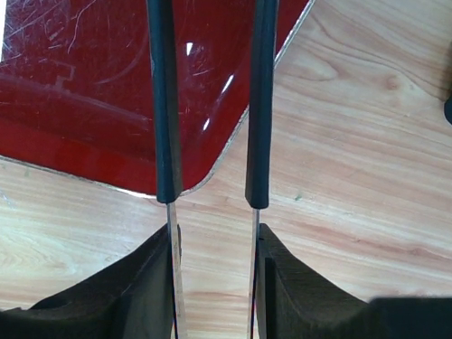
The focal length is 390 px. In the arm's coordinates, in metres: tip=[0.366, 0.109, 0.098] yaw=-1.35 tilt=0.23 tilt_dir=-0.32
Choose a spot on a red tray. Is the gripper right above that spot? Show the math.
Red tray: at (2, 60)
Going straight down, the gripper lands at: (204, 136)
Error right in the image ≈ -0.088 m
Error up in the image ≈ 0.043 m
Image right, in the arm's axes = (cos(yaw), sin(yaw)) = (cos(-1.35), sin(-1.35)) = (0.219, -0.976)
Image up, in the arm's axes = (-sin(yaw), cos(yaw)) = (0.976, 0.219)
Move = error right × image right + error up × image up = -0.088 × (0.219, -0.976) + 0.043 × (0.976, 0.219) = (0.023, 0.095) m
Target = tip + move = (0.366, 0.109) + (0.023, 0.095) = (0.389, 0.204) m
Distance to move = √(0.023² + 0.095²) = 0.098 m
Lined up (within 0.02 m)? 0.098 ≥ 0.02, so no
